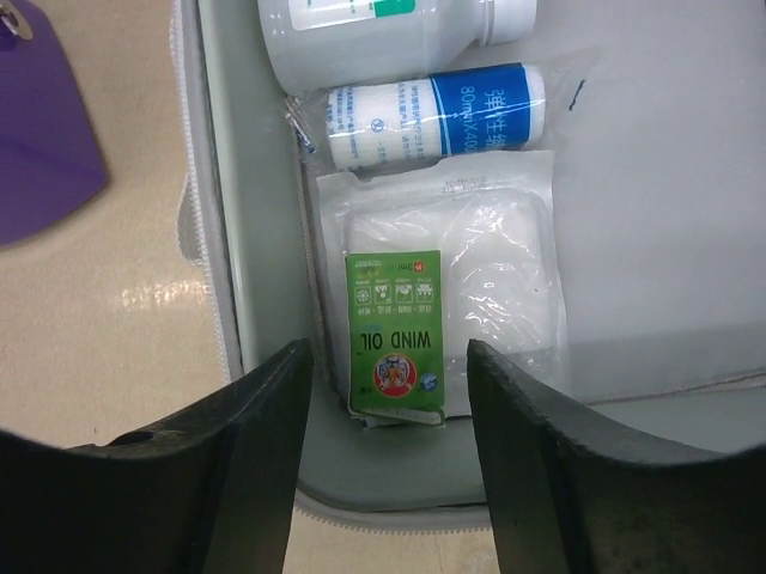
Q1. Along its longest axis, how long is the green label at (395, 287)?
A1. 5.9 cm end to end.

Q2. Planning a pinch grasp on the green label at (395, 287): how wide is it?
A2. Maybe 3.4 cm.

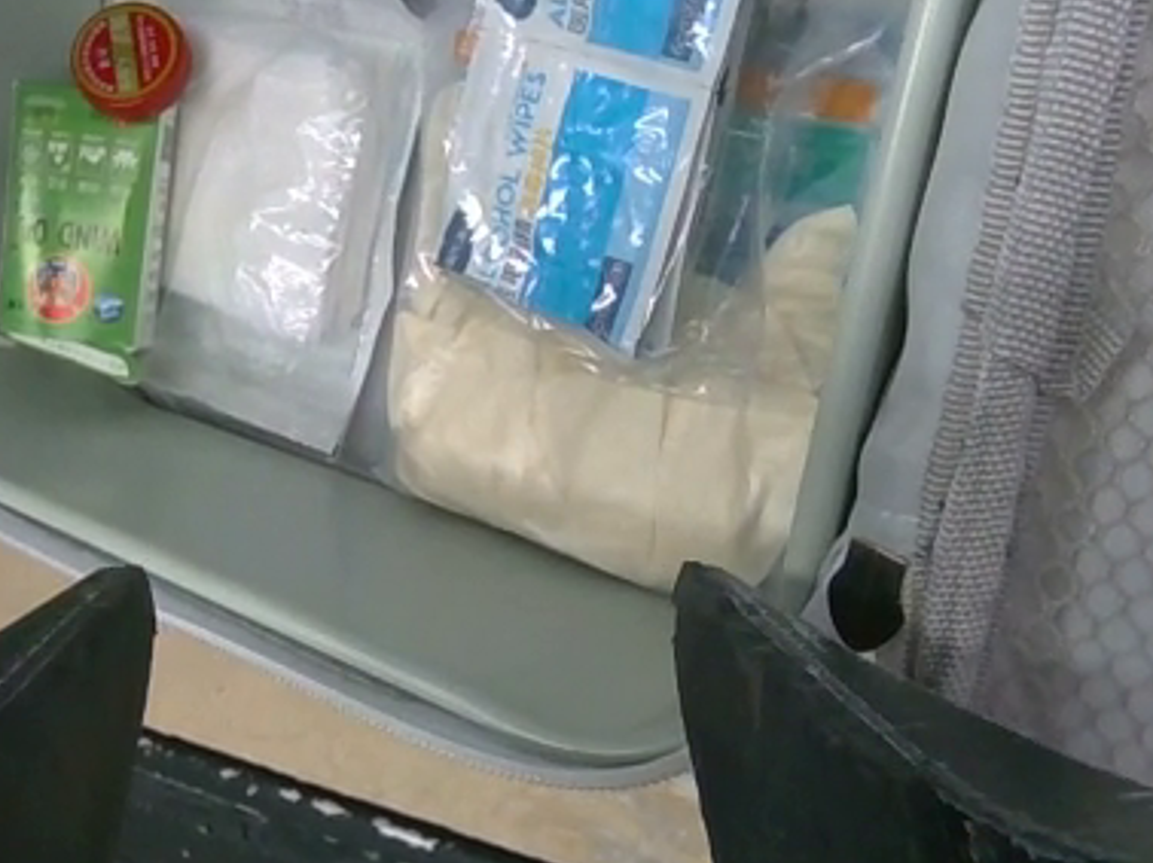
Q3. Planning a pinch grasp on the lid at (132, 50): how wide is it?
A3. Maybe 2.5 cm.

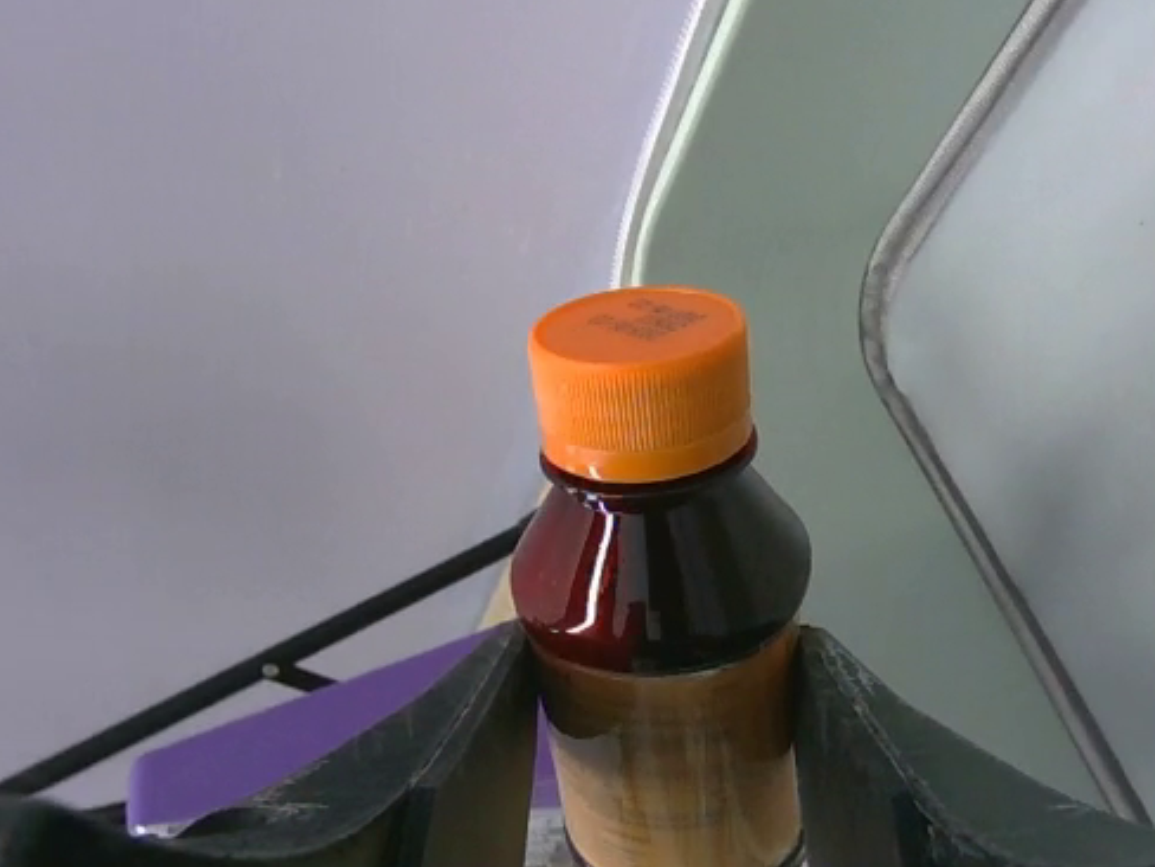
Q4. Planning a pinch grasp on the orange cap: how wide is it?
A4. Maybe 2.6 cm.

